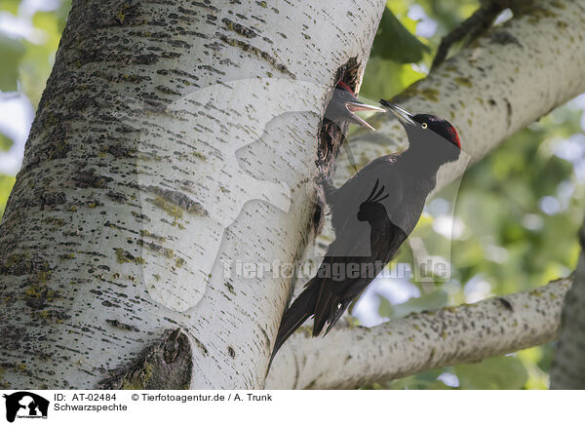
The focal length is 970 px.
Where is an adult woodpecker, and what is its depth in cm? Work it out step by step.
Location: (371, 219)
Edges: (270, 360), (440, 118)
Size in pixels = √((440 - 270)² + (360 - 118)²) = 296 px
Physical size ≈ 45.0 cm
Depth = focal length · physical size / size in pixels = 970 · 45.0 / 296 = 147.5 cm
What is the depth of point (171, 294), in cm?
107.0
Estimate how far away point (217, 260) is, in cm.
111.0
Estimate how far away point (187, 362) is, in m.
1.053
